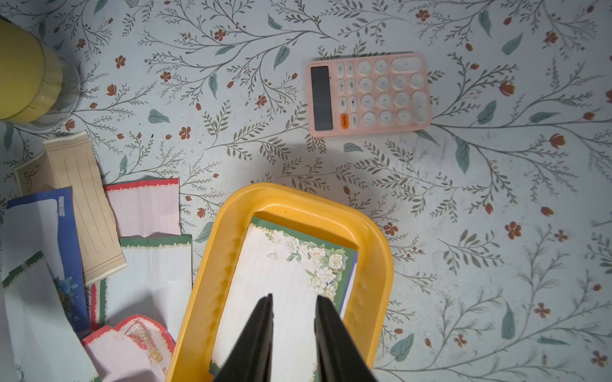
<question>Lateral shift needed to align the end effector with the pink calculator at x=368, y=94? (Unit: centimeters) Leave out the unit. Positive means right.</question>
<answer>8.0</answer>
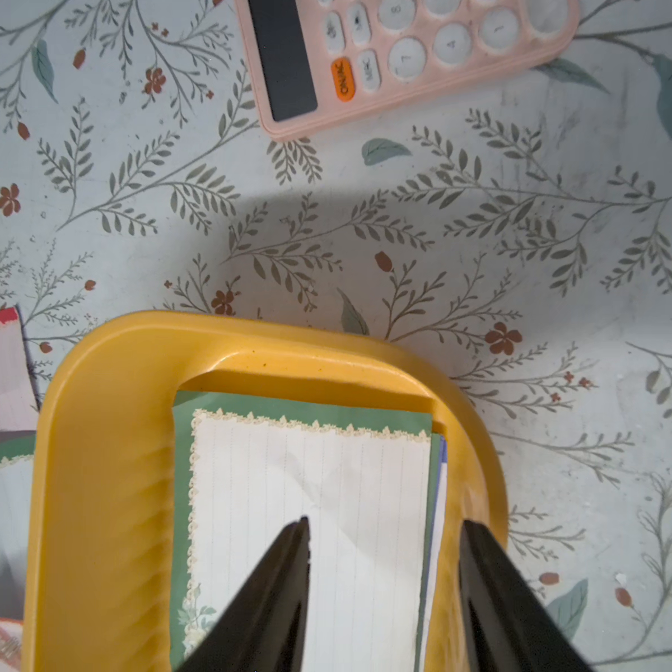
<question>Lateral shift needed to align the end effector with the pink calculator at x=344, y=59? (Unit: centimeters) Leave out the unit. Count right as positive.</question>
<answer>-2.1</answer>
